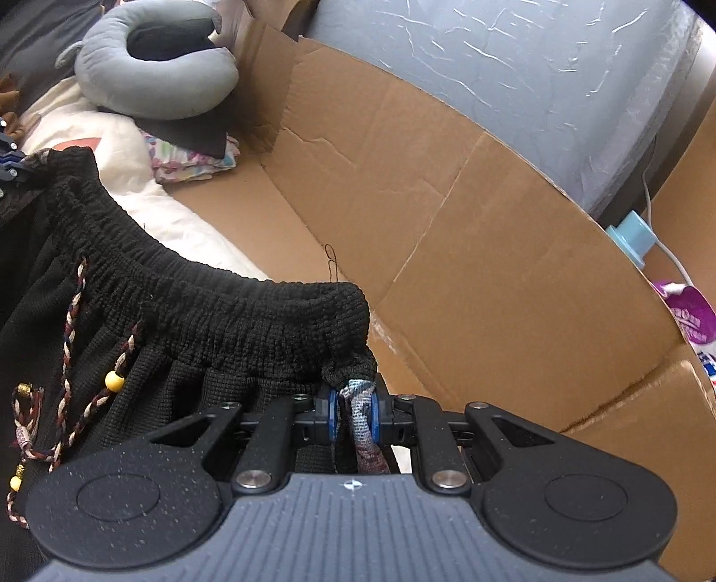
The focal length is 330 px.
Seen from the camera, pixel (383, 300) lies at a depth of 335 mm.
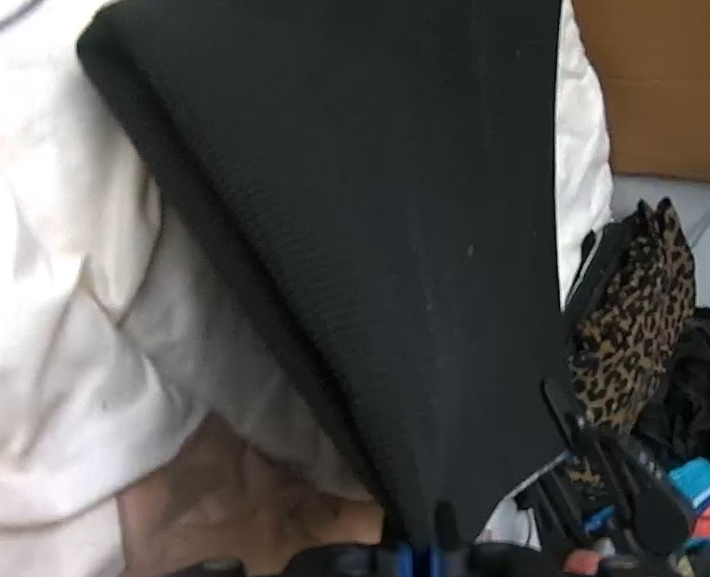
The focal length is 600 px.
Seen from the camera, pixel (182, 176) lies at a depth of 152 mm.
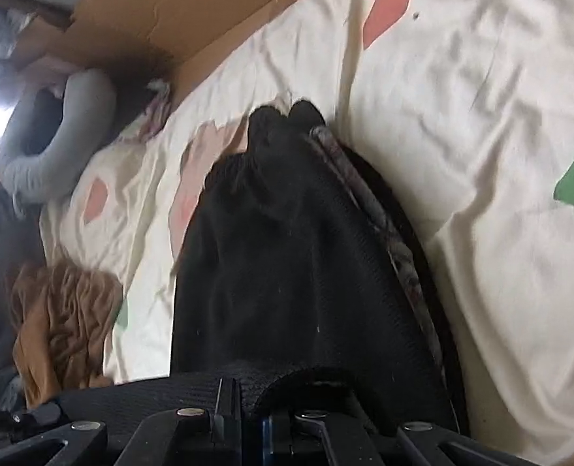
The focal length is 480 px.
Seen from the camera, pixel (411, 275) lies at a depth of 235 mm.
